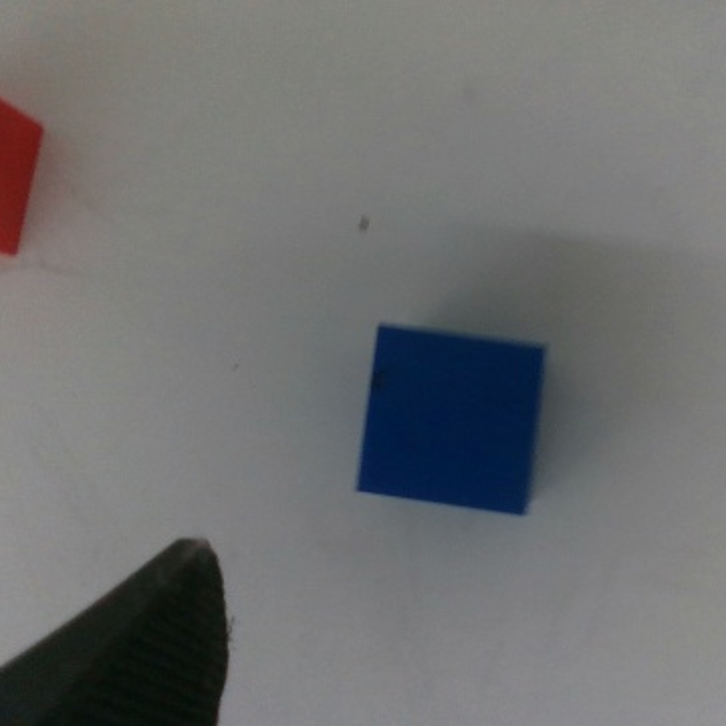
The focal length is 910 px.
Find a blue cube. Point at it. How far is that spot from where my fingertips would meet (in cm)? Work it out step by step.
Where the fingertips would meet: at (499, 604), depth: about 11.9 cm
Blue cube: at (452, 422), depth: about 25.4 cm
Ahead = object depth - fingertip depth = 25.4 - 11.9 = 13.5 cm
Right of the fingertips: about -0.6 cm
Down from the fingertips: about -1.5 cm
Distance = sqrt(ahead^2 + right^2 + down^2) = sqrt(13.5^2 + (-0.6)^2 + (-1.5)^2) = 13.6 cm
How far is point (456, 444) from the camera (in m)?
0.253
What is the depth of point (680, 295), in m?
0.311
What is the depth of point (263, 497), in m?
0.316
